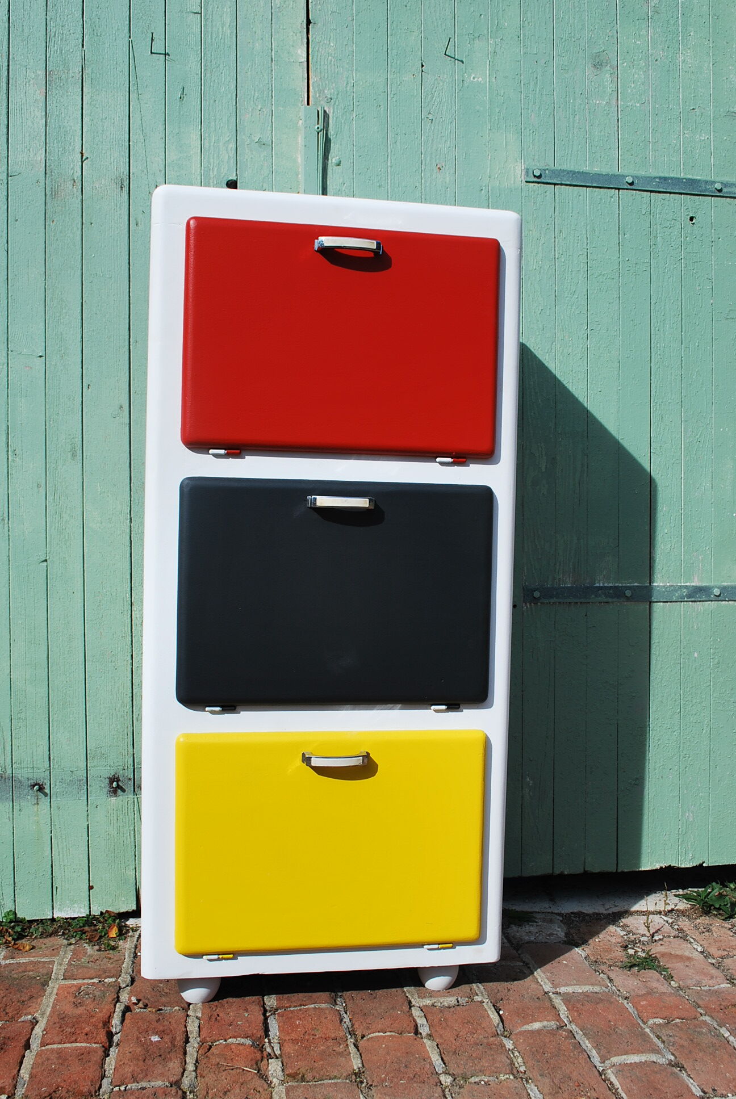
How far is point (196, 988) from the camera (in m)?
1.649
